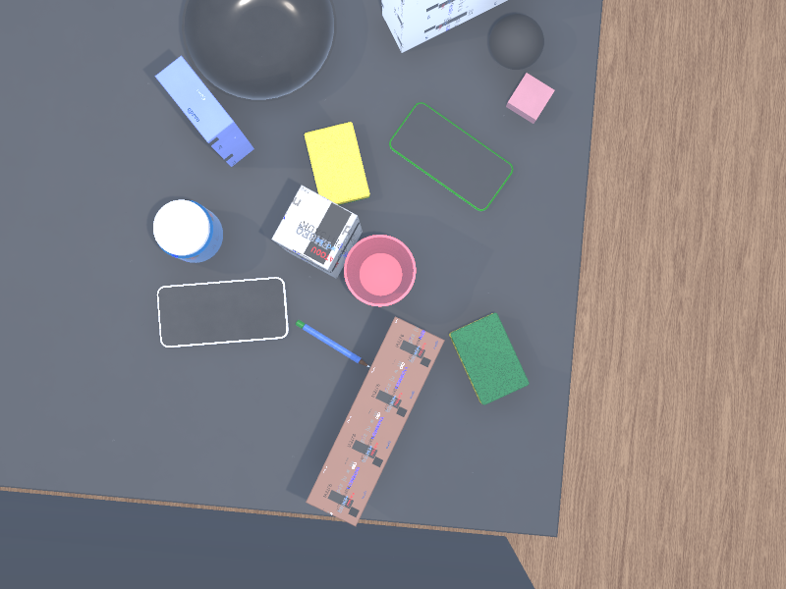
Please compare pixel column 675, row 585 and the block seen at column 530, row 98 and say which is nearer to the camera.

The block seen at column 530, row 98

How far into the scene is the box seen at column 204, row 111, counting from the camera (m)? Roughly is fine.

1.3 meters

Depth of the sponge seen at column 488, row 358 from the viewer (m)? Roughly is fine.

1.4 meters

Distance between pixel column 643, row 565 and the box seen at column 204, row 111 please
(in m) Roughly is fine.

1.3 meters

Tell me the distance from the viewpoint to pixel column 519, row 6. (in m) Roughly is fine.

1.5 meters

Is the ball seen at column 516, row 41 more than 2.3 meters from where the picture was taken?

No

What's the as-the-crow-flies distance from pixel column 249, row 141 to the ball seen at column 516, row 41 (m)? Roughly is fine.

0.3 meters

From the camera's point of view, which is nearer: pixel column 643, row 565 or pixel column 430, row 172?

Pixel column 430, row 172

